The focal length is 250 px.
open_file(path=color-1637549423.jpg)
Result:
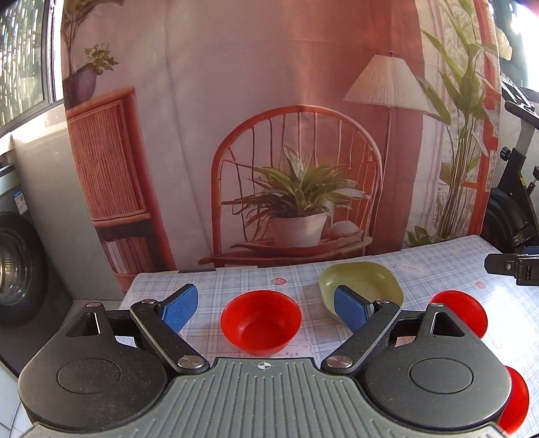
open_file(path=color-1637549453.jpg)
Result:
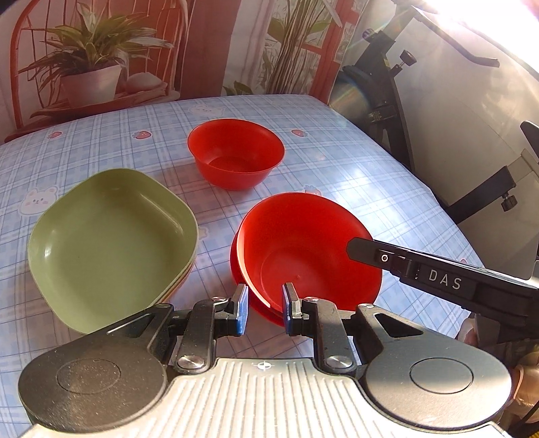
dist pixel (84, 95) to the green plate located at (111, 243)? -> 0.408 m.
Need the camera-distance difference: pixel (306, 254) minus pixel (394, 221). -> -0.107 m.
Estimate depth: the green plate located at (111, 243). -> 0.198 m.
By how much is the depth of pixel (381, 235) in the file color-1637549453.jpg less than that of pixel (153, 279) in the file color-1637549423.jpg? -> 0.192 m.
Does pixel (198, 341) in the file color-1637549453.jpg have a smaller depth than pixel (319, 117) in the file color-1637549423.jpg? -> Yes.
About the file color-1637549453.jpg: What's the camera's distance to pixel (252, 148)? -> 0.312 m.
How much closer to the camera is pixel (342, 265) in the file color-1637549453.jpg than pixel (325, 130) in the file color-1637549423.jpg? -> 0.261 m.
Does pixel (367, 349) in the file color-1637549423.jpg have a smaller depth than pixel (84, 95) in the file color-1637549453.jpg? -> Yes.
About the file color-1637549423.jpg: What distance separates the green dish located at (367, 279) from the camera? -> 0.432 m.
